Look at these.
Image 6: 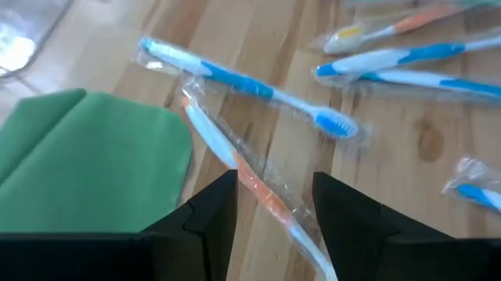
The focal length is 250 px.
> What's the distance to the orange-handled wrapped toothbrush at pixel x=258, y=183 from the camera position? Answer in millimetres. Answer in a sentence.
The orange-handled wrapped toothbrush at pixel x=258, y=183 lies at roughly 191 mm from the camera.
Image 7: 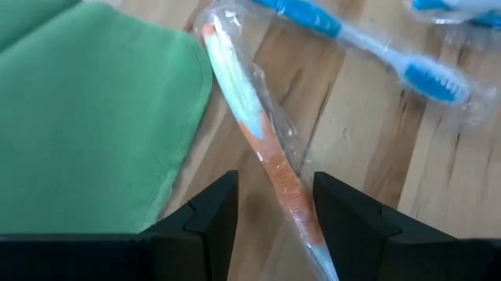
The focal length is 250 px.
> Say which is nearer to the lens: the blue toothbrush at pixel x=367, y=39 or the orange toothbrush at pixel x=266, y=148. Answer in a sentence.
In the depth comparison of the blue toothbrush at pixel x=367, y=39 and the orange toothbrush at pixel x=266, y=148, the closer one is the orange toothbrush.
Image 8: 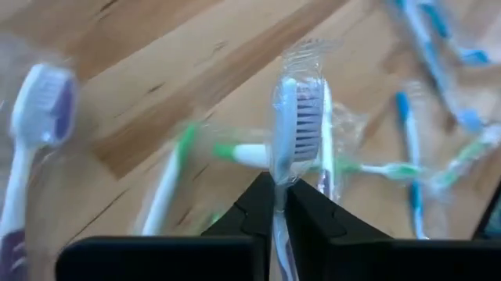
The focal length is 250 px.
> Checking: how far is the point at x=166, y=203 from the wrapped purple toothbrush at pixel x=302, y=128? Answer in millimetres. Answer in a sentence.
As the crow flies, the point at x=166, y=203 to the wrapped purple toothbrush at pixel x=302, y=128 is 81 mm.
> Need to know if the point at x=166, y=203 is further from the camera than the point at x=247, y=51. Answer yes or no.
No
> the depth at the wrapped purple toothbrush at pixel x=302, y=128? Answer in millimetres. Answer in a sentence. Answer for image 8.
The camera is separated from the wrapped purple toothbrush at pixel x=302, y=128 by 91 mm.
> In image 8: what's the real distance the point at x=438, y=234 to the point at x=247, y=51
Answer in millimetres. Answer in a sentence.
distance from the point at x=438, y=234 to the point at x=247, y=51 is roughly 286 mm
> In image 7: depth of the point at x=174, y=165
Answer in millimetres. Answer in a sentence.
The photo places the point at x=174, y=165 at a depth of 126 mm.
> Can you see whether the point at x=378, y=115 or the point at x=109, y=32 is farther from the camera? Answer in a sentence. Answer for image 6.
Out of the point at x=378, y=115 and the point at x=109, y=32, the one further from the camera is the point at x=109, y=32.
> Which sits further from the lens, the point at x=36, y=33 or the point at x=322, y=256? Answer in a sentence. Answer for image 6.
Of the point at x=322, y=256 and the point at x=36, y=33, the camera is farther from the point at x=36, y=33.
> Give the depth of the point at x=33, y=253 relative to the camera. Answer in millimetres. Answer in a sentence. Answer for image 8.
The camera is separated from the point at x=33, y=253 by 106 mm.
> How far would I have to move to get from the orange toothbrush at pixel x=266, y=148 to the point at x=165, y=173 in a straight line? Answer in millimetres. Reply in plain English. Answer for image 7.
Straight-line distance, the orange toothbrush at pixel x=266, y=148 to the point at x=165, y=173: 51 mm.
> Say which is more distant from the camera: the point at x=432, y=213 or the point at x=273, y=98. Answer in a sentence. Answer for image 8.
Given the point at x=432, y=213 and the point at x=273, y=98, the farther one from the lens is the point at x=432, y=213.
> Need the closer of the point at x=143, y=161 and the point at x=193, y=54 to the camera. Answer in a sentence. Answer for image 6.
Between the point at x=143, y=161 and the point at x=193, y=54, the one closer to the camera is the point at x=143, y=161.
